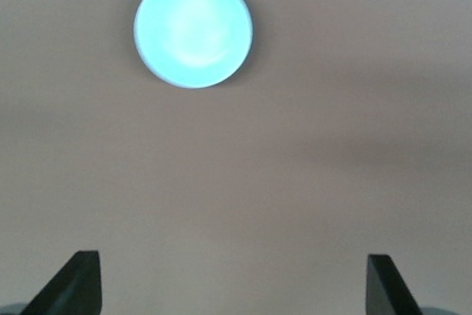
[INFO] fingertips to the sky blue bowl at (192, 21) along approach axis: 36.7 cm
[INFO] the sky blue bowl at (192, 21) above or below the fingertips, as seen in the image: above
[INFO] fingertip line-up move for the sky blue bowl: 7.1 cm to the left, 10.6 cm up
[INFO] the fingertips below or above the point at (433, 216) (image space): below
